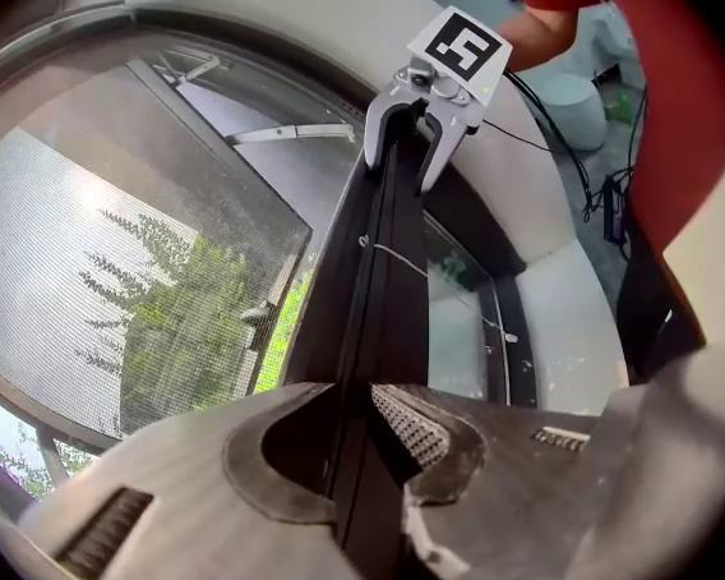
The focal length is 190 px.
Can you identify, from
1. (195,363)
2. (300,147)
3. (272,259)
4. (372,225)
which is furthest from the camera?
(272,259)

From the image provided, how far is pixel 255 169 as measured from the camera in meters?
0.42

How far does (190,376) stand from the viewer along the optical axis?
28.0 centimetres

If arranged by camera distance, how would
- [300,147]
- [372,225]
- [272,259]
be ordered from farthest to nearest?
[272,259] > [300,147] > [372,225]

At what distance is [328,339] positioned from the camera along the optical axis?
0.11 metres

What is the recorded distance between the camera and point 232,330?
372mm

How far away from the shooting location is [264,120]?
32.5cm

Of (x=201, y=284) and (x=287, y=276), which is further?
(x=287, y=276)

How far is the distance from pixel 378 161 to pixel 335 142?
0.27 meters

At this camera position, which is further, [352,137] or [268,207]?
[268,207]

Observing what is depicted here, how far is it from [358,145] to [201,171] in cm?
37.4

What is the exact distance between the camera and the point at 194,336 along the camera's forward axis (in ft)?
0.99

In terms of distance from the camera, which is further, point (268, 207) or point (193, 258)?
point (268, 207)

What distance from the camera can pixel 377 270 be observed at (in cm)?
13.4

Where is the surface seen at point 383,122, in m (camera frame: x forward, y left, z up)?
(0.174, -0.025, 0.189)

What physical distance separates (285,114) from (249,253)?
1.109 ft

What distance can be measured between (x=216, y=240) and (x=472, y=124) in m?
0.50

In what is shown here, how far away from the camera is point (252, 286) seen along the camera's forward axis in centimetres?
42.5

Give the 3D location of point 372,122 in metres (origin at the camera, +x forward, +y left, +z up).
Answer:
(0.178, -0.012, 0.193)

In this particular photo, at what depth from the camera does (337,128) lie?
330mm

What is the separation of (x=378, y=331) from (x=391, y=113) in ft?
0.75

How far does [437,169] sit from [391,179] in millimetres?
53

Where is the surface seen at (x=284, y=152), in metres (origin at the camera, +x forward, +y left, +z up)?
(0.395, 0.194, 0.342)
